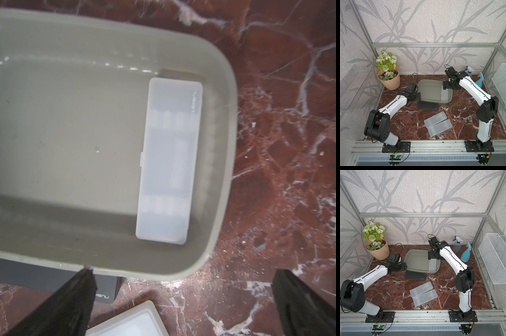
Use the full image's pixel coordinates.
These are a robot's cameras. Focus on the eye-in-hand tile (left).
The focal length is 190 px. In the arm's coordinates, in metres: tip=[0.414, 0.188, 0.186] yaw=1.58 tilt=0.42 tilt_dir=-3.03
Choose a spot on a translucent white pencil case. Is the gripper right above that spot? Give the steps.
Translucent white pencil case: pixel (169, 163)
Going straight down, the gripper lands at: (190, 205)
Error right in the picture ≈ -0.029 m
Error up in the picture ≈ 0.050 m
Picture right, in the arm's axes = (cos(yaw), sin(yaw)) = (cos(1.58), sin(1.58)) = (-0.009, 1.000)
Picture up, in the arm's axes = (-sin(yaw), cos(yaw)) = (-1.000, -0.009)
Move = error right * picture right + error up * picture up = -0.029 * (-0.009, 1.000) + 0.050 * (-1.000, -0.009) = (-0.050, -0.029) m
Goal = tip + move = (0.414, 0.188) + (-0.050, -0.029) = (0.364, 0.159) m
Distance to move = sqrt((-0.050)^2 + (-0.029)^2) = 0.058 m
Lined up (within 0.02 m)? 0.058 >= 0.02, so no
